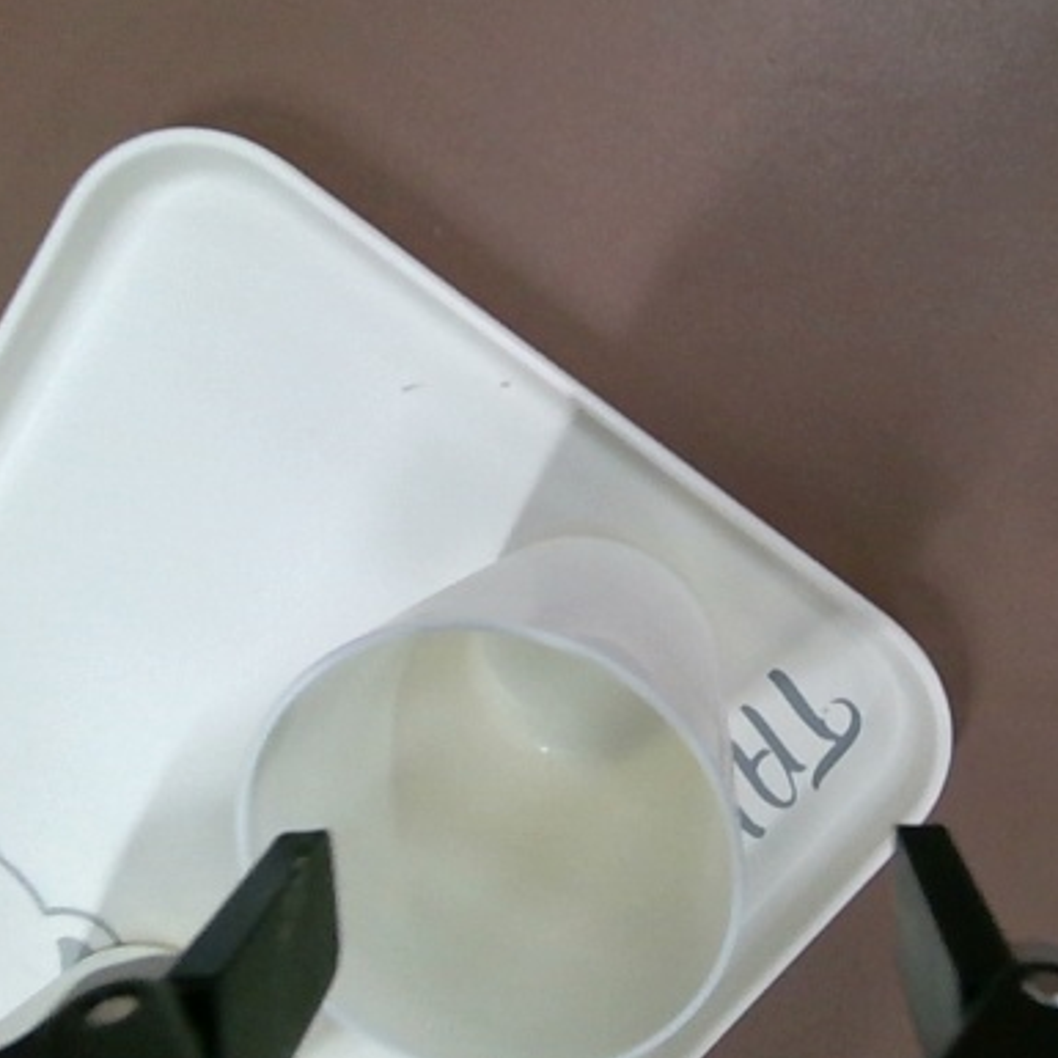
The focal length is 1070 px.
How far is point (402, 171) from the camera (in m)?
0.222
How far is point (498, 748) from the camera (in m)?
0.236
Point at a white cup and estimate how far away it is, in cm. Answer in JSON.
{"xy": [501, 861], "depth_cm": 20.3}
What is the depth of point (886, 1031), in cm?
25.2
